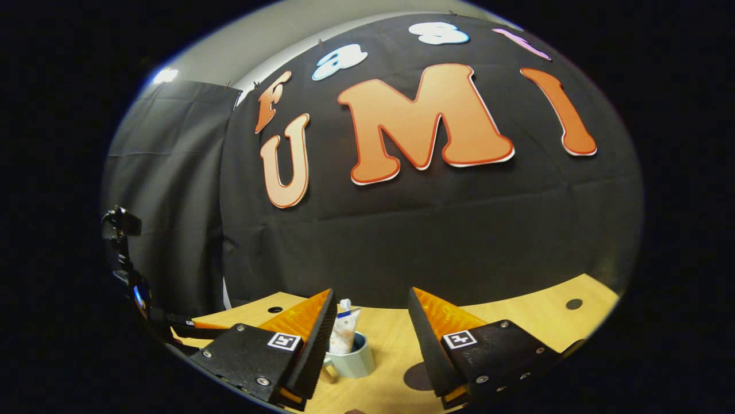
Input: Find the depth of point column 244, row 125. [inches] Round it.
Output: 26 inches
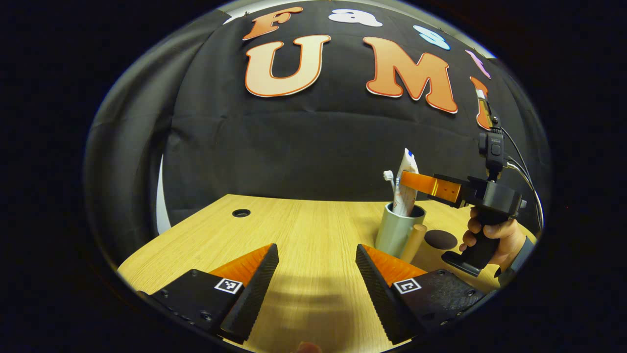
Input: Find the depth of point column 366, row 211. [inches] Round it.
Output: 18 inches
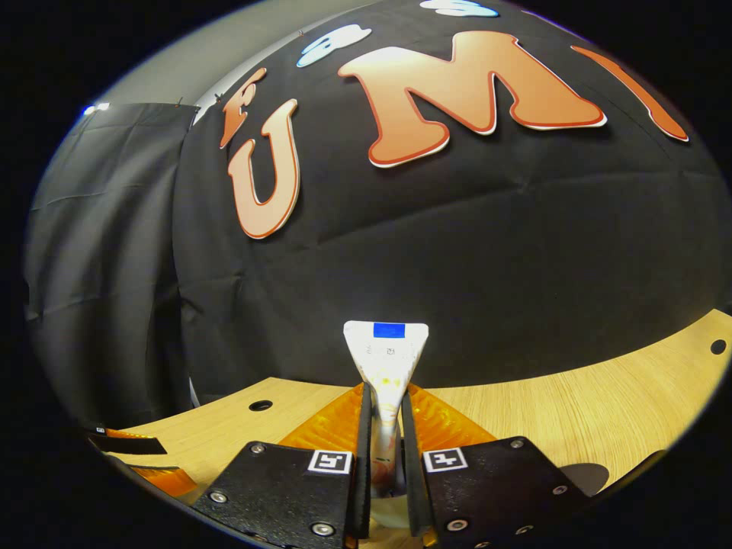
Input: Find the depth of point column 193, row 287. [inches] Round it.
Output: 24 inches
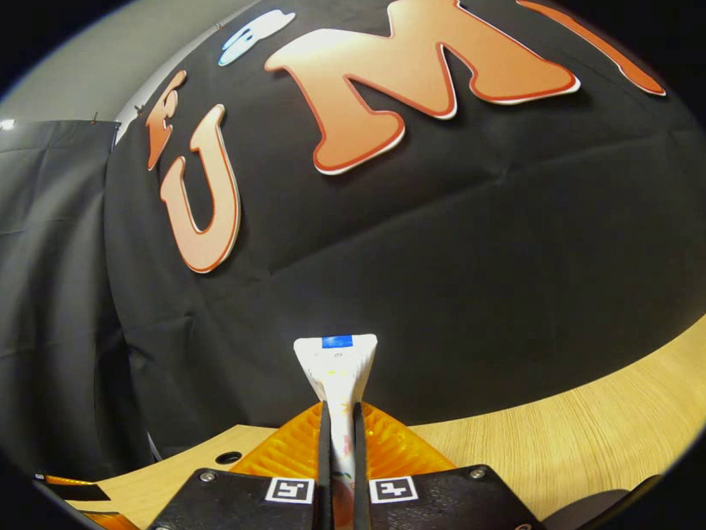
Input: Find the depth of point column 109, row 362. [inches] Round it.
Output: 18 inches
